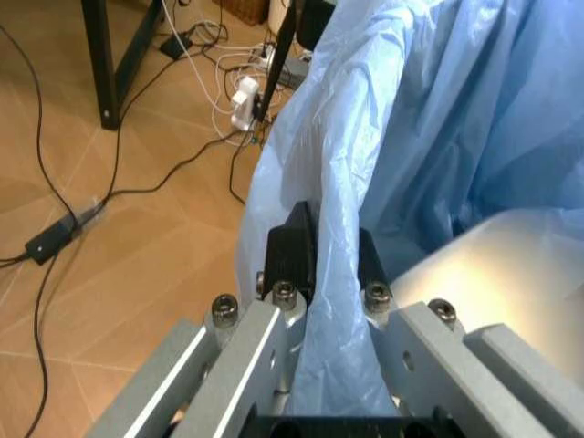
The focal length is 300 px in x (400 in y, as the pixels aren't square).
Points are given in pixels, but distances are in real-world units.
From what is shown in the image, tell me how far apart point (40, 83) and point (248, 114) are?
77.9cm

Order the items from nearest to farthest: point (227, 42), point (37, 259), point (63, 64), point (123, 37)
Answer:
point (37, 259) < point (63, 64) < point (123, 37) < point (227, 42)

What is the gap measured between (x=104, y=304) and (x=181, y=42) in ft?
3.627

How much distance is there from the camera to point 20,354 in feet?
2.265

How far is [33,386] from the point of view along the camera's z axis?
0.669m

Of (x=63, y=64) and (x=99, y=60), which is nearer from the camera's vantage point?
(x=99, y=60)

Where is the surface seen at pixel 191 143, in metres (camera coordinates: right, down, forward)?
(-0.392, -0.234, 1.179)

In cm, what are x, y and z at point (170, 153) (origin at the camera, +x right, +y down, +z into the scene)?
(-45.3, -19.5, 112.1)

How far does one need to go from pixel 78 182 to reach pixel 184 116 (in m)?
0.450

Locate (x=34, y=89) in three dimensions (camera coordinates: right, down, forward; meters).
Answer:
(-0.937, -0.365, 1.079)

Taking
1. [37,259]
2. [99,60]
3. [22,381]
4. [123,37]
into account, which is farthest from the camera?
[123,37]

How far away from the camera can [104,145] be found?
104.8 cm

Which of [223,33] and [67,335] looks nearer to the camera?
[67,335]

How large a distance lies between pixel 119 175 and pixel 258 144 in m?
0.546

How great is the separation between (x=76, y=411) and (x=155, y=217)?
1.485ft

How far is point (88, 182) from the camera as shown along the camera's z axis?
95.8cm

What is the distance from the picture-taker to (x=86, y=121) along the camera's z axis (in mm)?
1075

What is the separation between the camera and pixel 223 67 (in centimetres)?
150.9

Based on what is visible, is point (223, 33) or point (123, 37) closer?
point (123, 37)

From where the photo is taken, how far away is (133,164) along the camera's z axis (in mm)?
1045

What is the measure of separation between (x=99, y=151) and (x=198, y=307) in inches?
22.44

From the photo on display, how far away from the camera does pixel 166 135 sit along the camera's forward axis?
116.0 centimetres

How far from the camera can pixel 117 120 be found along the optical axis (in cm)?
107.9
